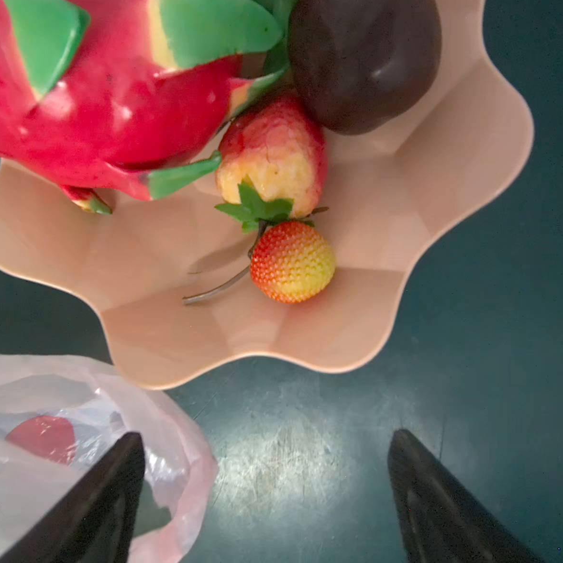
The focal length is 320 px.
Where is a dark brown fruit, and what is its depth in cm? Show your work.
Pixel: (363, 54)
Edges: (291, 62), (439, 62)
Span in pixels = 439 - 291 = 148 px
Physical span: about 5.8 cm
Distance = focal length * physical span / span in pixels = 320 * 5.8 / 148 = 12.5 cm
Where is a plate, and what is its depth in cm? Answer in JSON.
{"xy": [387, 248], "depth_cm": 15.2}
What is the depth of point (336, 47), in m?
0.123
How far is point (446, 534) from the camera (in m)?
0.065
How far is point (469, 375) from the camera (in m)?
0.194
